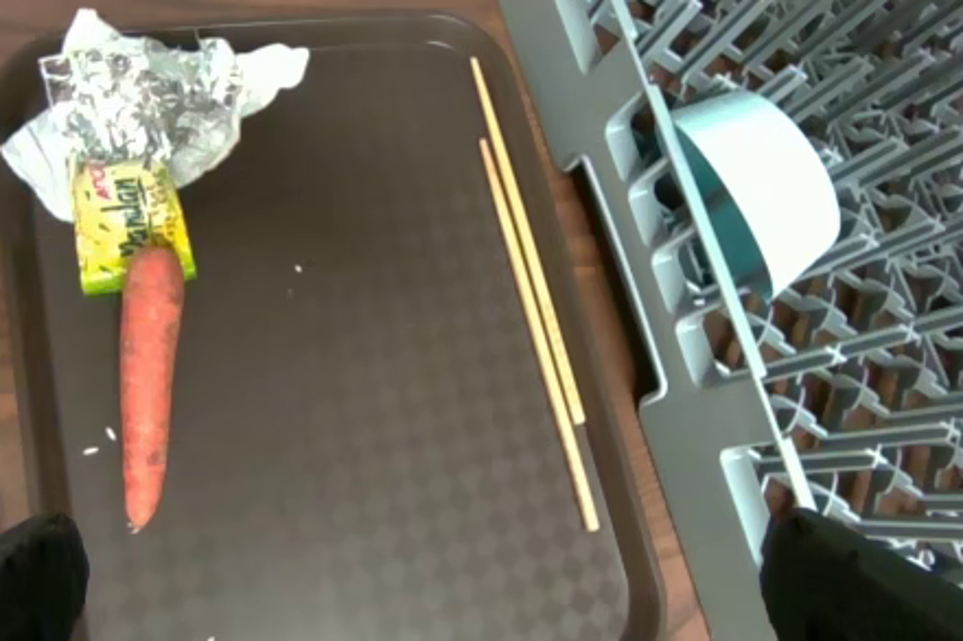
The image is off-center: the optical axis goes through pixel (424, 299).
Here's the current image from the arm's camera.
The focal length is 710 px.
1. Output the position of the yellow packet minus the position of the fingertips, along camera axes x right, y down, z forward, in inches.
[-6.1, -3.5, 10.7]
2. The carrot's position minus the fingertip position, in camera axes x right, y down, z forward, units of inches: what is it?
[-5.2, -1.5, 9.9]
